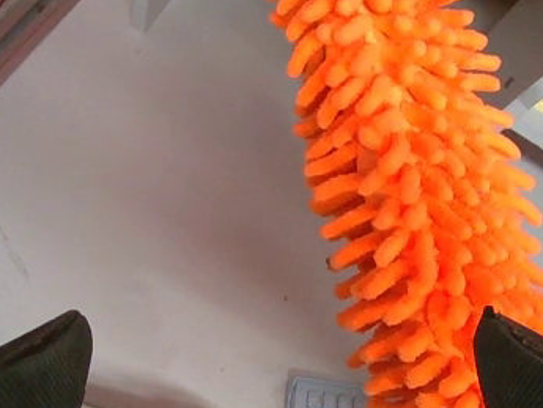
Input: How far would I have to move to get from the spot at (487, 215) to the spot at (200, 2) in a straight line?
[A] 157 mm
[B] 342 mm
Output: B
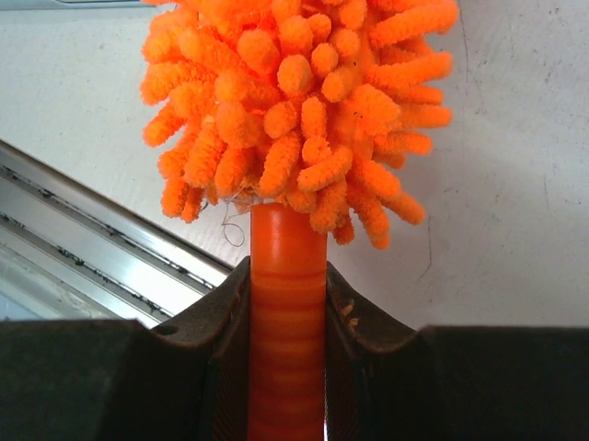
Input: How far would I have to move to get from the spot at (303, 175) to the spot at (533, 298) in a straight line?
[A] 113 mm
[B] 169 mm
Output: B
